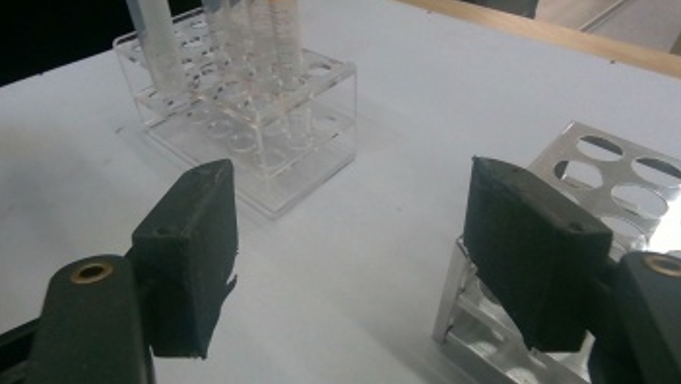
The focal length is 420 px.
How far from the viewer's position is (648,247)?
5.86 inches

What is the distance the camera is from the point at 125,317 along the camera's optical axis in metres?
0.059

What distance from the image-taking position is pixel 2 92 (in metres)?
0.378

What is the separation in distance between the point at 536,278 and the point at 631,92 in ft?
1.178

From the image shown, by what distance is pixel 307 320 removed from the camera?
0.210 m

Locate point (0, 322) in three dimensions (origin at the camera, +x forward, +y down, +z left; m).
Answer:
(0.209, 0.068, 0.177)

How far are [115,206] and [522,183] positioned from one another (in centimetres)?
25.9

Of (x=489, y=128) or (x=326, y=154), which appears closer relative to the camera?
(x=326, y=154)

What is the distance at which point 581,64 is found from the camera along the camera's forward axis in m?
0.392

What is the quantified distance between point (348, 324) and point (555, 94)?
274 mm

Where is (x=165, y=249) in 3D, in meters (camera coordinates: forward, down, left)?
(0.071, 0.010, 0.030)

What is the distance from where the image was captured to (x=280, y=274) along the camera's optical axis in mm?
231

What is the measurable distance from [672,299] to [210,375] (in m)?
0.181

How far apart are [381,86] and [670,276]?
12.74 inches

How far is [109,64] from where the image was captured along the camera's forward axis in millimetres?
413

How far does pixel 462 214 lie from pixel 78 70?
38.8 cm

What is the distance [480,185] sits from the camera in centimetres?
9.9

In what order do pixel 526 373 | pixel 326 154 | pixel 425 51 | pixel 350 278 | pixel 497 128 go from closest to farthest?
pixel 526 373 < pixel 350 278 < pixel 326 154 < pixel 497 128 < pixel 425 51

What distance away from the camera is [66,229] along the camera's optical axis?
255 millimetres

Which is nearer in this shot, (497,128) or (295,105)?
(295,105)

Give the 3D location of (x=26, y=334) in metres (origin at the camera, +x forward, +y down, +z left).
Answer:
(0.066, 0.023, 0.051)

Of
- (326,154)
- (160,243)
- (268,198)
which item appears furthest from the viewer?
(326,154)
